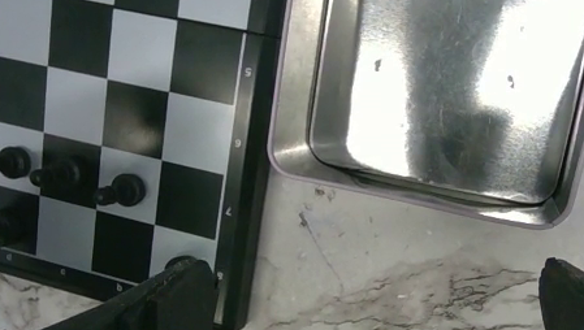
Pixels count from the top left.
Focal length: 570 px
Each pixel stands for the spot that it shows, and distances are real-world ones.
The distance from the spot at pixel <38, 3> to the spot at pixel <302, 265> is 172 millimeters.
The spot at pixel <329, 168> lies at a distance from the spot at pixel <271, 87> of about 44 millimeters.
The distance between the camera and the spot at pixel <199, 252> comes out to 275 millimeters.
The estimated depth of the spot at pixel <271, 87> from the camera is 258 millimeters.
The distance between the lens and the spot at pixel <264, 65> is 255 millimeters.
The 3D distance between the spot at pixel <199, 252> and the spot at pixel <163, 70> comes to 85 millimeters.
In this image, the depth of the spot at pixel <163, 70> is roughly 270 millimeters.
